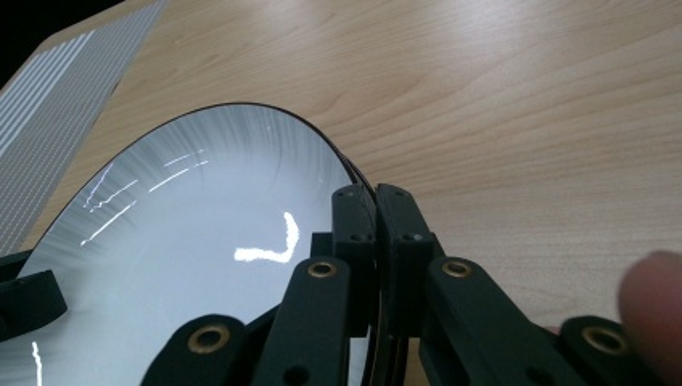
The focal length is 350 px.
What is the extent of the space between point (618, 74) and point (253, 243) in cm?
18.5

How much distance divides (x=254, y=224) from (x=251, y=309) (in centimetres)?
4.0

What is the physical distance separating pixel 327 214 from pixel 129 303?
4.57 inches

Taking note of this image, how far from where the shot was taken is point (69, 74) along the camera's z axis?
1.503 feet

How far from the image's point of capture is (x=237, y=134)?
0.178 metres

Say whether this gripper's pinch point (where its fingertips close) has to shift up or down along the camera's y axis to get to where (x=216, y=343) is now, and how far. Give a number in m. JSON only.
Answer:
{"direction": "down", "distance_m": 0.018}

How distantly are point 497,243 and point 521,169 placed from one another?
0.036 m

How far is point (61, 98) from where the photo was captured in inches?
16.62

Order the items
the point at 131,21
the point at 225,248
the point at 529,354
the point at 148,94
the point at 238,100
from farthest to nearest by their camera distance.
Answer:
1. the point at 131,21
2. the point at 148,94
3. the point at 238,100
4. the point at 225,248
5. the point at 529,354

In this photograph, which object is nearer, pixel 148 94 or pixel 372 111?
pixel 372 111

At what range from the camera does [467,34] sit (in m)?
0.207

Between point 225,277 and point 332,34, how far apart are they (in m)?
0.193

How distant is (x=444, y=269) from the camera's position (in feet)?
0.233

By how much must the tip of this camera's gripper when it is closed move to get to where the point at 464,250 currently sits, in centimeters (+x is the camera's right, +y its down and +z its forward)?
(4.2, 1.7, 3.0)

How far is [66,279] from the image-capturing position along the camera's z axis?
176mm

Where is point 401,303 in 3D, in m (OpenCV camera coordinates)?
(0.013, 0.024, 0.077)

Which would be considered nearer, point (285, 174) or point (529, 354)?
point (529, 354)

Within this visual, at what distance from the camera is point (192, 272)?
17.6 centimetres

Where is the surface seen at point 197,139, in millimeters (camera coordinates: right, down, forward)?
(-76, -28, 184)

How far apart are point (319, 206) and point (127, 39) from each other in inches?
17.23

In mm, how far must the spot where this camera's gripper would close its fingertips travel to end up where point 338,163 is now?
28

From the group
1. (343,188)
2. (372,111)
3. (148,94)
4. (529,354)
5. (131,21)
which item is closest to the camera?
(529,354)

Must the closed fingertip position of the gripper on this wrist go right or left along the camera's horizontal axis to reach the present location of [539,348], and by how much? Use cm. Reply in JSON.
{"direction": "right", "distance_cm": 2.0}

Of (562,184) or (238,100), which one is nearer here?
(562,184)

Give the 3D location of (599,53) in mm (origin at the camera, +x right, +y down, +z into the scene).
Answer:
(123, -66, 165)

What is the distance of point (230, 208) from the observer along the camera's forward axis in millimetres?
180

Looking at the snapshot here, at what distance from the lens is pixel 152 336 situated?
0.169 meters
